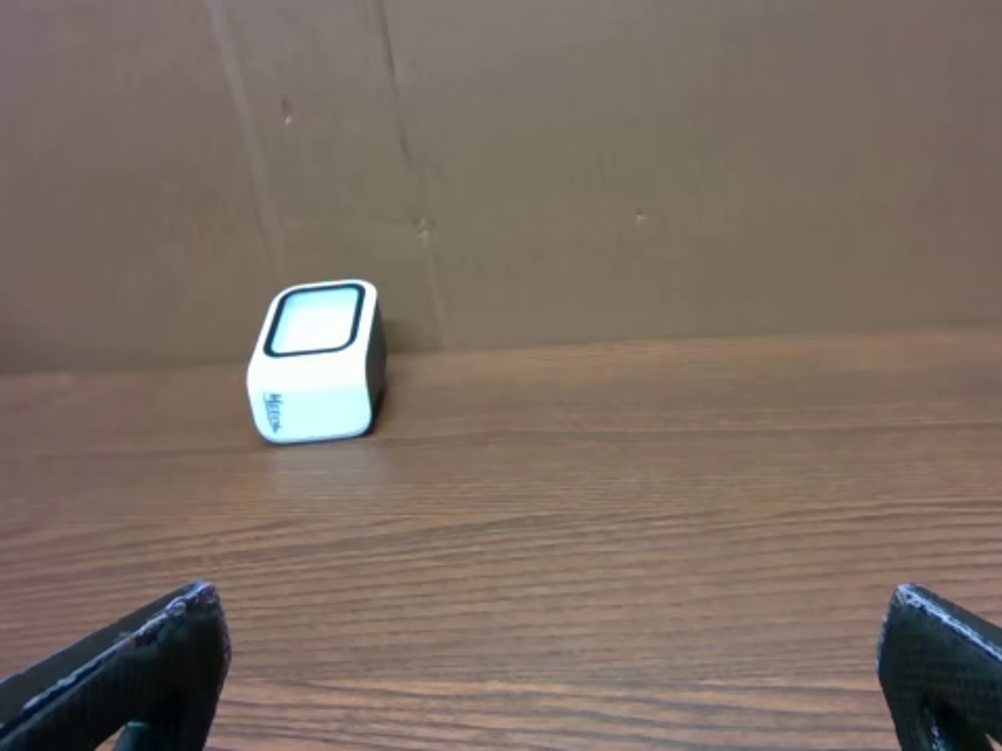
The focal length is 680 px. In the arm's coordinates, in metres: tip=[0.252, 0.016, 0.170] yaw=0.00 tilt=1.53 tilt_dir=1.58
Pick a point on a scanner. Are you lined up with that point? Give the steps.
Scanner: at (320, 361)
Where the gripper would land, going straight down: below the image
Offset right in the image ≈ -0.184 m
Offset up in the image ≈ 0.379 m
Image right, in the arm's axes = (cos(yaw), sin(yaw)) = (cos(0.00), sin(0.00)) = (1.000, 0.000)
Image up, in the arm's axes = (-sin(yaw), cos(yaw)) = (0.000, 1.000)
Move = offset right · image right + offset up · image up = -0.184 · (1.000, 0.000) + 0.379 · (0.000, 1.000) = (-0.184, 0.379) m
Target = tip + move = (0.252, 0.016) + (-0.184, 0.379) = (0.068, 0.395) m
Length of the move = √((-0.184)² + 0.379²) = 0.421 m
Lined up (within 0.02 m)? 0.421 ≥ 0.02, so no
